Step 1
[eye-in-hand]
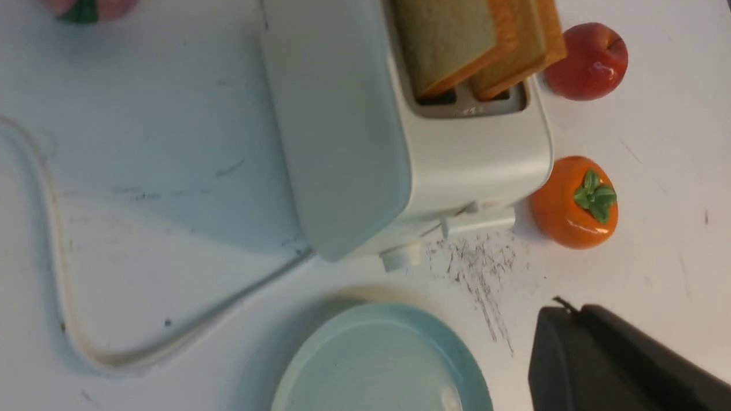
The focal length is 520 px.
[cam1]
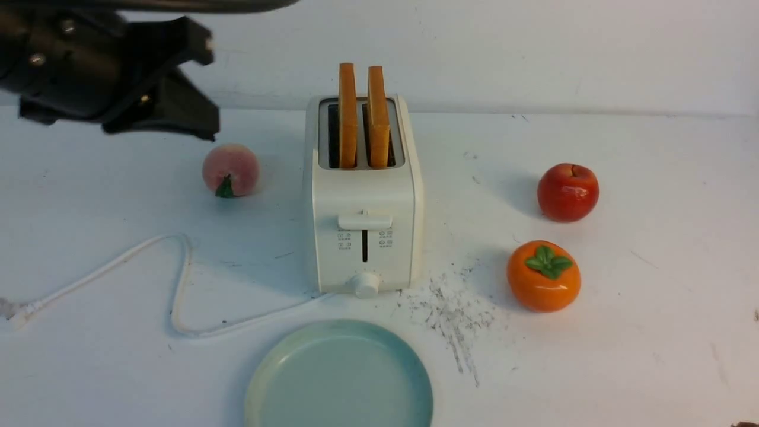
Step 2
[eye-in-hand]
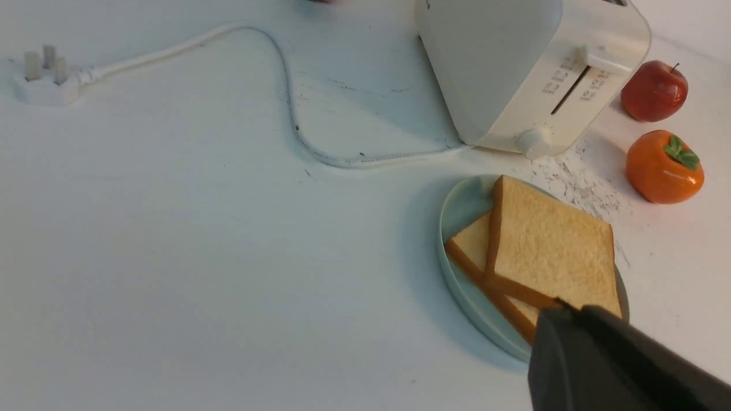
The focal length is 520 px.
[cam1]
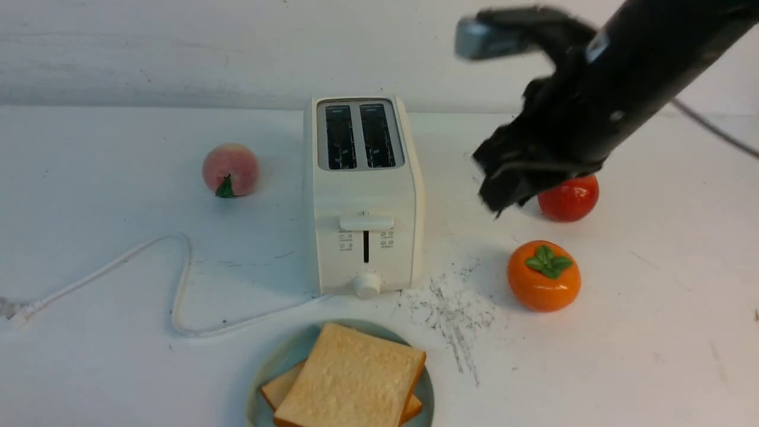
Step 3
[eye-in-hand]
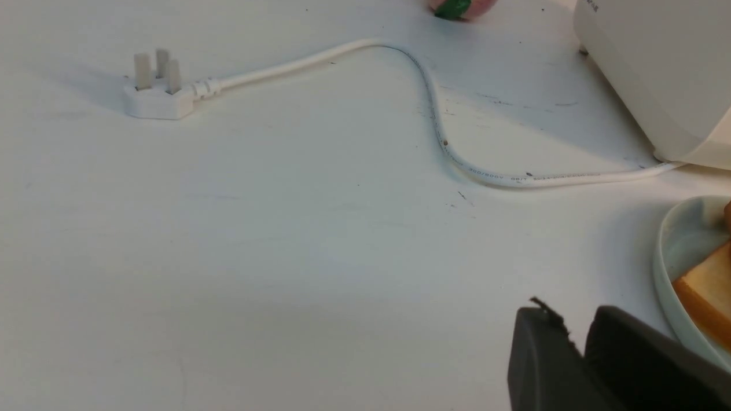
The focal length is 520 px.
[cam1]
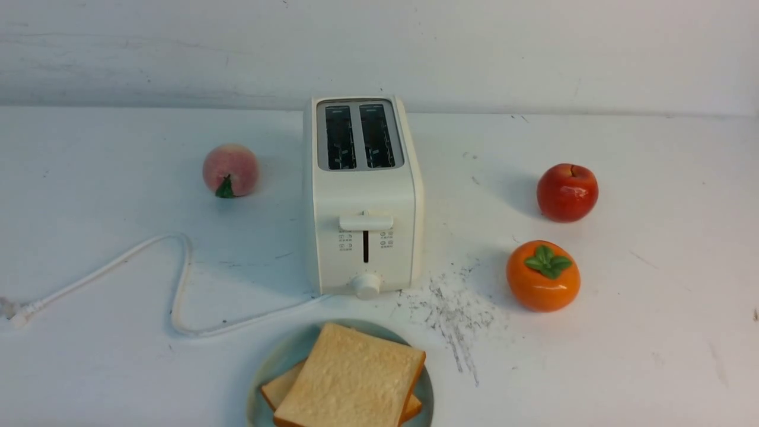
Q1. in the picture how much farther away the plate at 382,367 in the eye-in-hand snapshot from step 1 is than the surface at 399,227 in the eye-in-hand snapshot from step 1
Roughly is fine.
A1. Approximately 11 cm

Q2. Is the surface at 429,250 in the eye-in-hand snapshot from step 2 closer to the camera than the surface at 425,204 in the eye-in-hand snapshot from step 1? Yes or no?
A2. No

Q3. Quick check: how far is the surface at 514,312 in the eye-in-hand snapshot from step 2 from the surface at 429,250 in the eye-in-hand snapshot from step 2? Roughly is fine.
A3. Approximately 8 cm

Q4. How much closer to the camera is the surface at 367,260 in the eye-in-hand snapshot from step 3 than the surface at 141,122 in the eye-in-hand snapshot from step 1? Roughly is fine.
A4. 12 cm

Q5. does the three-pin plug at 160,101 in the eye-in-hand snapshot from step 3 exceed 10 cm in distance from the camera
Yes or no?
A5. Yes

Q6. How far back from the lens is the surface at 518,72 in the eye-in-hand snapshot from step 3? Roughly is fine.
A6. Approximately 45 cm

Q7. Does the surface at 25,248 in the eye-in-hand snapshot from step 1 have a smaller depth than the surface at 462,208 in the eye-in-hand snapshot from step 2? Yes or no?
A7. Yes

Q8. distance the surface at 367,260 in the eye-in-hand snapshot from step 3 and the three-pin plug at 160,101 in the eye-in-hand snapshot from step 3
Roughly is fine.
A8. Approximately 15 cm

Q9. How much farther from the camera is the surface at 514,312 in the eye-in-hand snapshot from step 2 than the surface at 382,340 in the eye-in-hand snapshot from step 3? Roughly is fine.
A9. 17 cm

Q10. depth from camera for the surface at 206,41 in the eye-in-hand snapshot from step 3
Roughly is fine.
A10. Approximately 35 cm

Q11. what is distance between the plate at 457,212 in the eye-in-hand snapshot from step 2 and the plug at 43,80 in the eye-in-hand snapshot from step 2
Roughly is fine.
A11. Approximately 33 cm

